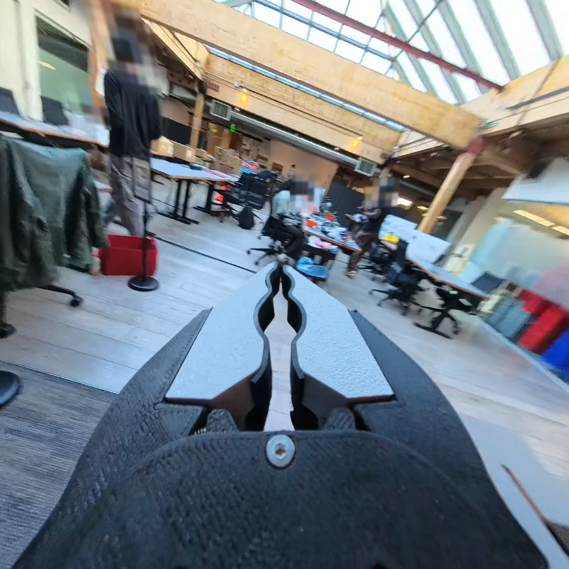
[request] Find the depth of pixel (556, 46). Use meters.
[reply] 3.586 m from the camera.
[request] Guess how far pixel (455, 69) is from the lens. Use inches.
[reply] Close to 169.1 in.
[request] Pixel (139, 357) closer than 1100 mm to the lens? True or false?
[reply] false
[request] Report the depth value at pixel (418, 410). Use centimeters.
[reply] About 6.1 cm from the camera.
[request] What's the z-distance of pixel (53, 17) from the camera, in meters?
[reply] I'd estimate 4.737 m.
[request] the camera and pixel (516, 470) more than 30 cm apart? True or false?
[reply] true
